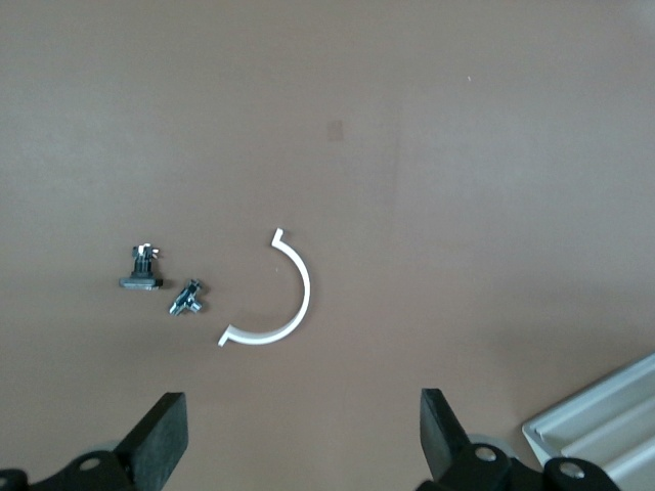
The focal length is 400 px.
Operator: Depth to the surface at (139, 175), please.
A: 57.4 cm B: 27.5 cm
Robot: A: 57.4 cm
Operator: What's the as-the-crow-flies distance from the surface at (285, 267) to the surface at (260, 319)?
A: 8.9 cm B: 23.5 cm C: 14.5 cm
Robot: A: 8.9 cm
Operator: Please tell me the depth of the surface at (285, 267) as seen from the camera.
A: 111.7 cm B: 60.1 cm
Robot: B: 60.1 cm
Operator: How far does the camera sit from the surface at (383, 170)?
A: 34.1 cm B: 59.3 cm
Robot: B: 59.3 cm
